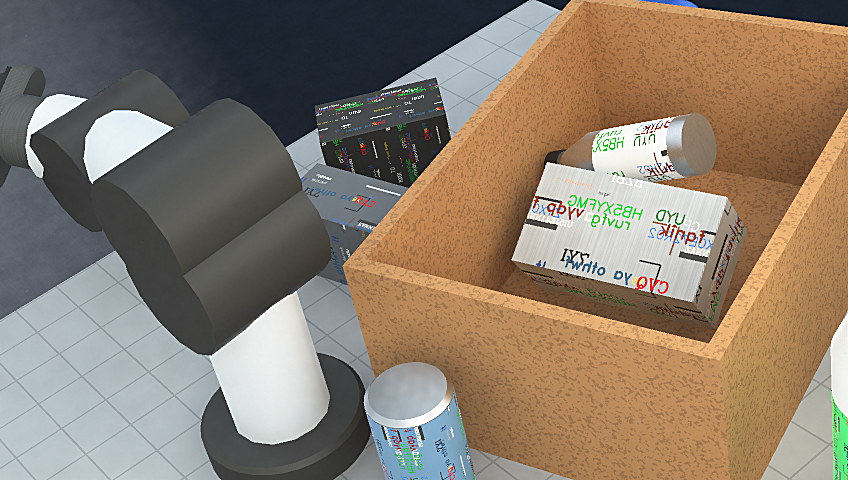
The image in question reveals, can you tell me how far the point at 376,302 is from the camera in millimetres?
1127

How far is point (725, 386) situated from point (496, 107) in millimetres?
360

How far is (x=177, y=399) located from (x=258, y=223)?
0.938 feet

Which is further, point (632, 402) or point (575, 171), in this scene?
point (575, 171)

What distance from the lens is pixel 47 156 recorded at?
1.323 meters

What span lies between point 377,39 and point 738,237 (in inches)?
83.77

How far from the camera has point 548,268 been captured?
1.237 metres

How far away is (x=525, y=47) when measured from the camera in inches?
64.12

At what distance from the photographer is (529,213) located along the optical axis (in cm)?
126.4

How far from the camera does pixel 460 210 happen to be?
123.2 cm

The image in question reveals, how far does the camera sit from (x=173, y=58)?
3391mm

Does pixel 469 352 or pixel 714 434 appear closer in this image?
pixel 714 434

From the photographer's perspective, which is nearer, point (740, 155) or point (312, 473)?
point (312, 473)

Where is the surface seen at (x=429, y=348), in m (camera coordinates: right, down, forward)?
(0.004, 0.082, 1.129)

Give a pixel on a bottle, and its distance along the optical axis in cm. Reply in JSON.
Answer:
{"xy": [645, 149], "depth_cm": 123.9}

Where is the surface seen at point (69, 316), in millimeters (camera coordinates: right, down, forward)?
(-335, 72, 1413)

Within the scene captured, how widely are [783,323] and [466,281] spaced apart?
11.55 inches

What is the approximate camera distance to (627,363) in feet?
3.347
